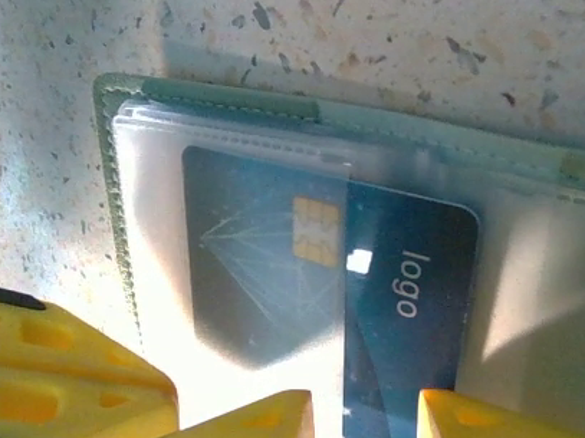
Give me the depth of the point at column 292, row 407.
Looking through the camera, the point at column 292, row 407 is about 3.3 inches away.
Give me the depth of the point at column 508, row 250.
Looking through the camera, the point at column 508, row 250 is about 3.0 inches away.
Give me the depth of the point at column 482, row 318.
Looking through the camera, the point at column 482, row 318 is about 3.2 inches away.
Give me the depth of the point at column 259, row 191.
Looking through the camera, the point at column 259, row 191 is about 3.9 inches away.
Give me the depth of the point at column 351, row 151.
Looking through the camera, the point at column 351, row 151 is about 3.4 inches away.
